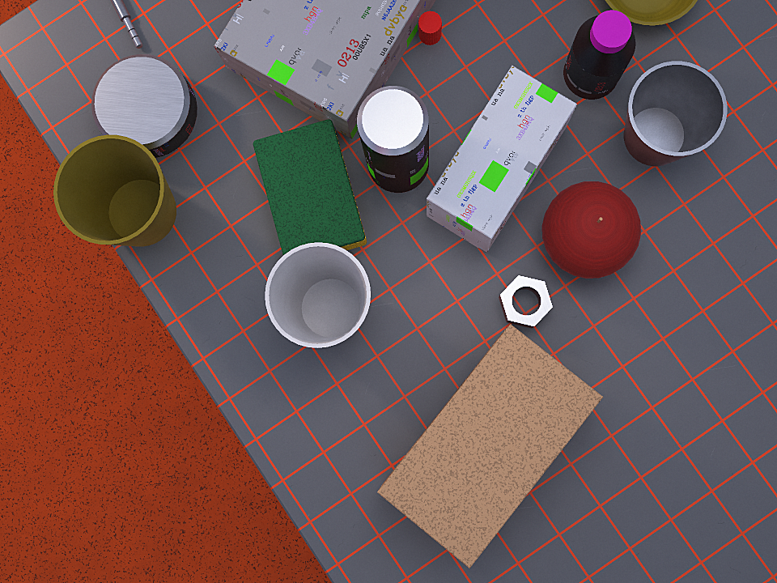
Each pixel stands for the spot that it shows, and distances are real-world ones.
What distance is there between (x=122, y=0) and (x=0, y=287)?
749mm

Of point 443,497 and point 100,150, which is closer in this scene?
point 443,497

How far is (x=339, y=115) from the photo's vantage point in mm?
803

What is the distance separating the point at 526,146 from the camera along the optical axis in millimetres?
776

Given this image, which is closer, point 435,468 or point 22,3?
point 435,468

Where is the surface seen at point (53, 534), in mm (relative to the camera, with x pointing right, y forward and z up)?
(-492, 1439, -356)

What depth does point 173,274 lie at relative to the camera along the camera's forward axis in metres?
0.85

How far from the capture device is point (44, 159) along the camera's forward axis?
150.8 centimetres

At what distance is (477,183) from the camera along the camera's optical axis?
77.4 centimetres

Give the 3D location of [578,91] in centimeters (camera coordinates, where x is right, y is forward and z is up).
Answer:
(16.3, 84.2, 17.2)

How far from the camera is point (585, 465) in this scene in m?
0.81

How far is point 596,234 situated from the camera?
765 millimetres

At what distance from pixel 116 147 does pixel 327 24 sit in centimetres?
20.0

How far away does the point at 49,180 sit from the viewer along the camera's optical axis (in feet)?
4.93

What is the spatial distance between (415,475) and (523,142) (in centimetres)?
27.3

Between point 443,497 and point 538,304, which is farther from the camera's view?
point 538,304

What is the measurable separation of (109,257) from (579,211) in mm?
916
